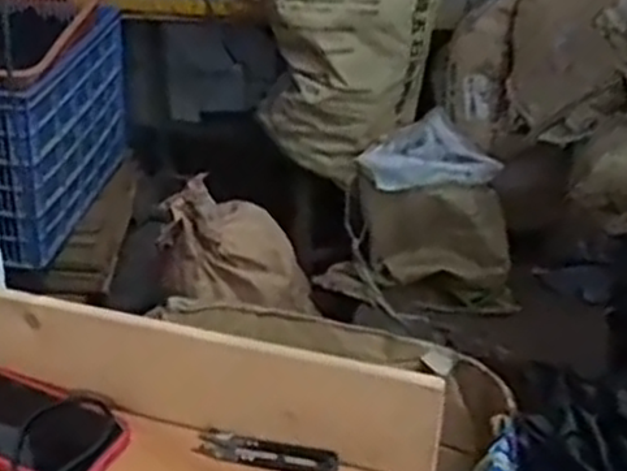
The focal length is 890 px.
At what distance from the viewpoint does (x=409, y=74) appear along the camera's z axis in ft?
6.13

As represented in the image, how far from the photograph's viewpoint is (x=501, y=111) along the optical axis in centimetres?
192.8

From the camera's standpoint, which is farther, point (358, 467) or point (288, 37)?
point (288, 37)

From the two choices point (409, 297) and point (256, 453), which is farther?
point (409, 297)

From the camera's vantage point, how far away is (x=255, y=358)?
0.61 m

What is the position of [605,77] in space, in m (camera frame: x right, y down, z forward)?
(0.548, -0.299, 1.761)

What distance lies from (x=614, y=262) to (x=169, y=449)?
75.5 centimetres

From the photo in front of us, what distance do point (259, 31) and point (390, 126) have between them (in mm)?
483

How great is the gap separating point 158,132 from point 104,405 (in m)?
2.04

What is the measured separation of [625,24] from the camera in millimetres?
1606

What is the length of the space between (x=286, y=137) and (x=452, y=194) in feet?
1.24

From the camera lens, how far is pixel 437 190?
1.84 metres

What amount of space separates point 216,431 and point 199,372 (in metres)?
0.05

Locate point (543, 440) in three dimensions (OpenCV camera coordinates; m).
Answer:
(0.300, 0.271, 1.208)

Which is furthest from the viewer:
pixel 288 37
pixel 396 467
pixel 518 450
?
pixel 288 37

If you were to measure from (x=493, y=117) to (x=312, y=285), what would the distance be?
0.54 metres

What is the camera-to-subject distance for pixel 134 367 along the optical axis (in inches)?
25.23

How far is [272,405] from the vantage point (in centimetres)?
62.3

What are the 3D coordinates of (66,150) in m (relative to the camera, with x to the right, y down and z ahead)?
(-0.537, -0.186, 1.890)

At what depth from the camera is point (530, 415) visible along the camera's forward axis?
1230 millimetres

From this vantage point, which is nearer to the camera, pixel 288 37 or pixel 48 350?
pixel 48 350

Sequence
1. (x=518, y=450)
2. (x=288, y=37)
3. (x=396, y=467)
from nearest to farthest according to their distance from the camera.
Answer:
(x=396, y=467) → (x=518, y=450) → (x=288, y=37)

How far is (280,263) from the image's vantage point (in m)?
1.84
